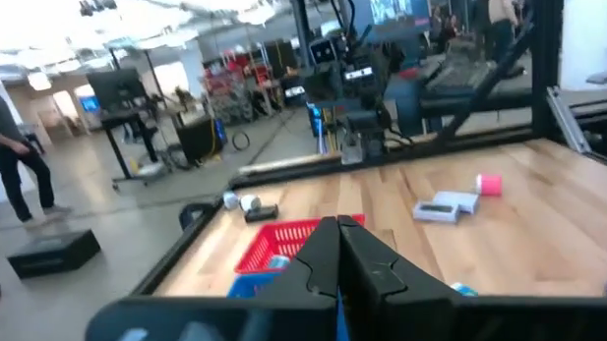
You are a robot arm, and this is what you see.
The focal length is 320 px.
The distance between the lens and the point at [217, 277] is 47 centimeters.
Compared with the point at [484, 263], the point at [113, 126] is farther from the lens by 311 centimeters.
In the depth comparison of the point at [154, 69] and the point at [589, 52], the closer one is the point at [589, 52].
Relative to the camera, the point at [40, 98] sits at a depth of 448 centimeters.
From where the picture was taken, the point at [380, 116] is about 70 centimeters away.
